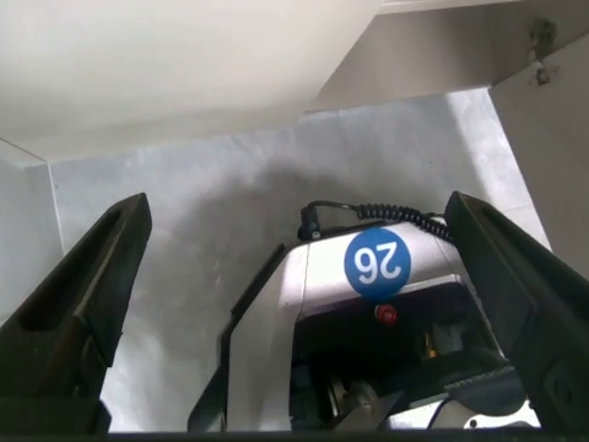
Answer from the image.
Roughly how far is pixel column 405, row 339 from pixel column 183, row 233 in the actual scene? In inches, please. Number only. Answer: 16.5
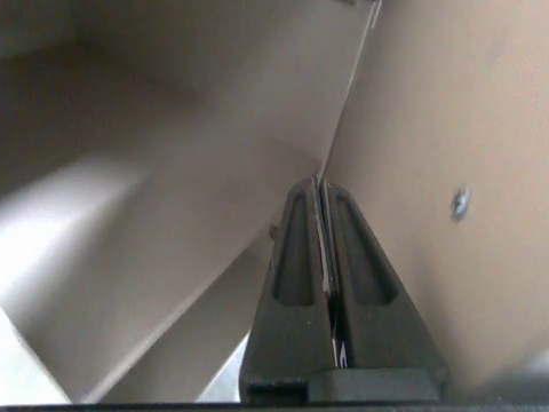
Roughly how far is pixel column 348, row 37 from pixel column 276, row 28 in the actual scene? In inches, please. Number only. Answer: 3.6
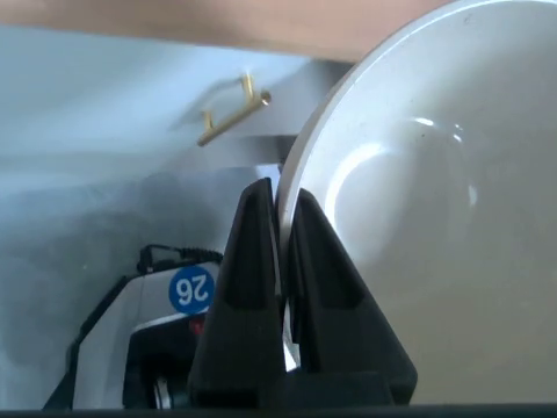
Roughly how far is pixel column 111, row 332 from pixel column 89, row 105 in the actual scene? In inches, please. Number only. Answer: 19.9
